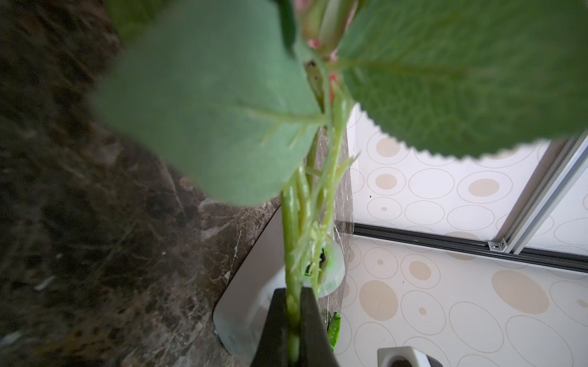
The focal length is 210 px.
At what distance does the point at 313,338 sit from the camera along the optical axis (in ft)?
0.21

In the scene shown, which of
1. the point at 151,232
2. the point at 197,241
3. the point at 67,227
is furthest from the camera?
the point at 197,241

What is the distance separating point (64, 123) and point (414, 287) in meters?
0.75

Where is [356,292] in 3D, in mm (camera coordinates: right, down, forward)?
(201, 312, 626)

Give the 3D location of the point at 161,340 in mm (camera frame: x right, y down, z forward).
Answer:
(-61, 70, 97)

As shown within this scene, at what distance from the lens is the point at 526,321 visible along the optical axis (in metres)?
0.49

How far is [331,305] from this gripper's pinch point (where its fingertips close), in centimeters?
39.7

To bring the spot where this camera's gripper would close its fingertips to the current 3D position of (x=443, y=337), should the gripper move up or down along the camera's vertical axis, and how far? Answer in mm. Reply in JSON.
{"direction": "down", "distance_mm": 307}

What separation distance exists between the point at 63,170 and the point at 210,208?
6.4cm

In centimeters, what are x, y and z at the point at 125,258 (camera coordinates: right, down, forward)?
(-6.6, 2.8, 8.2)

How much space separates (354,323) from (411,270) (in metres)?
0.23

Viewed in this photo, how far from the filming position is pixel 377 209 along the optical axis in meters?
0.69

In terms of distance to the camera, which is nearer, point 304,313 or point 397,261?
point 304,313

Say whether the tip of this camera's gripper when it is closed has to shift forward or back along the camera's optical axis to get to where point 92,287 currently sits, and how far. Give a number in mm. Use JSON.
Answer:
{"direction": "back", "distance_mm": 22}

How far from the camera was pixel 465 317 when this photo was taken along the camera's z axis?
1.716 feet

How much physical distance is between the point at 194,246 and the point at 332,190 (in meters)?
0.08

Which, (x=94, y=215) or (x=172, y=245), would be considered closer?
(x=94, y=215)

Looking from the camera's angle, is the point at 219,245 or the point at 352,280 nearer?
the point at 219,245

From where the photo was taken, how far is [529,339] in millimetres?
470

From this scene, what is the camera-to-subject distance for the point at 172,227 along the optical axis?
0.10 metres

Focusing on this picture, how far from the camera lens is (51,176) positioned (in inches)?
2.46

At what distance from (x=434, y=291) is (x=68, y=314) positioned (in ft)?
2.44

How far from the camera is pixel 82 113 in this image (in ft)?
0.22

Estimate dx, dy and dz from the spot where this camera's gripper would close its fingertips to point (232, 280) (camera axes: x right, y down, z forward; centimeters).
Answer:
(-3.8, 1.0, 4.2)

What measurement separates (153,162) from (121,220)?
0.082 feet

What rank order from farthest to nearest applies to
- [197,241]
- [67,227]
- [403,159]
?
[403,159]
[197,241]
[67,227]

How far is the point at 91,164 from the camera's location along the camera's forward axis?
7.1 cm
